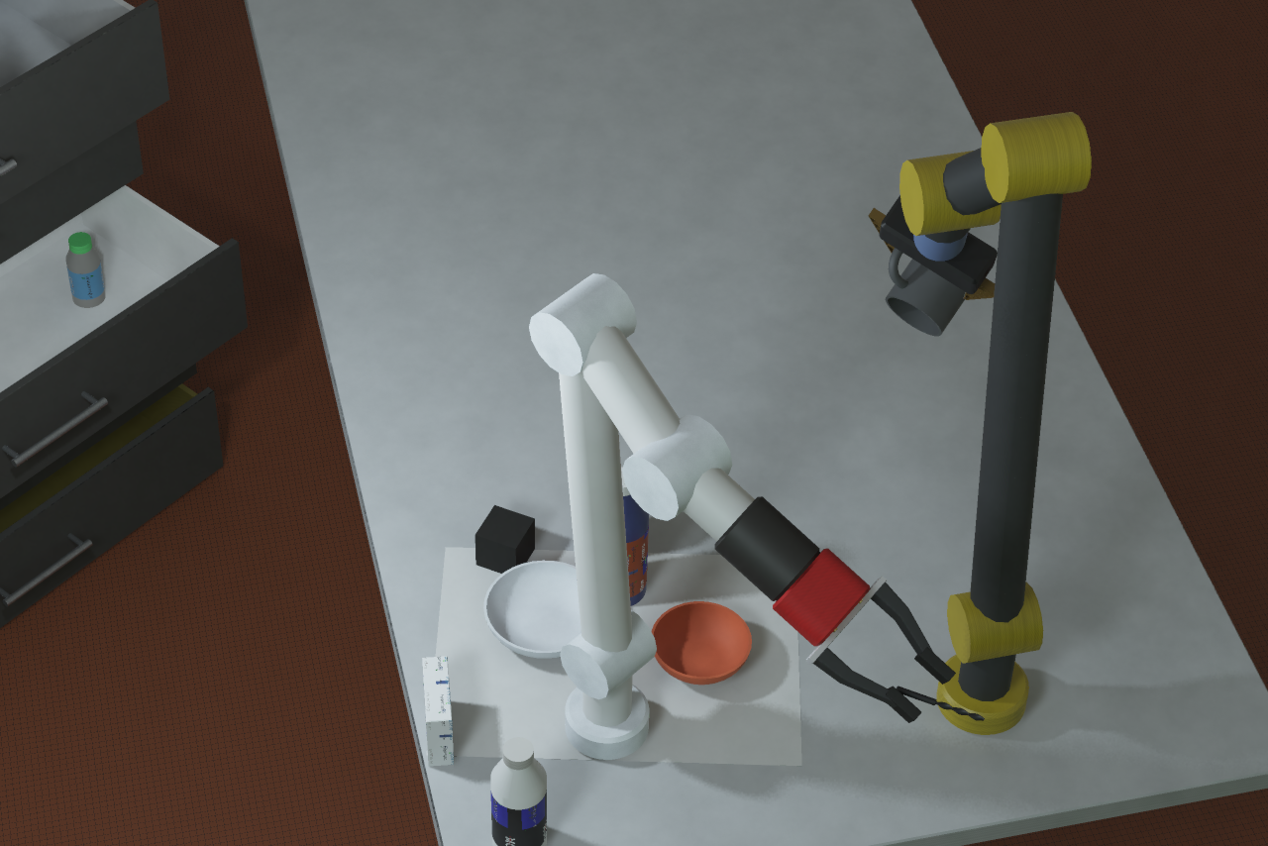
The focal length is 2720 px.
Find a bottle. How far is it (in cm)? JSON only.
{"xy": [518, 796], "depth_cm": 263.5}
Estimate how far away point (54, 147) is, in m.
3.343
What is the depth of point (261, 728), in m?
3.606
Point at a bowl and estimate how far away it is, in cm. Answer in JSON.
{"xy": [534, 608], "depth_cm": 293.9}
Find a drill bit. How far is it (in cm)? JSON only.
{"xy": [942, 704], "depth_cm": 238.6}
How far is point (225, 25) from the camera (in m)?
4.684
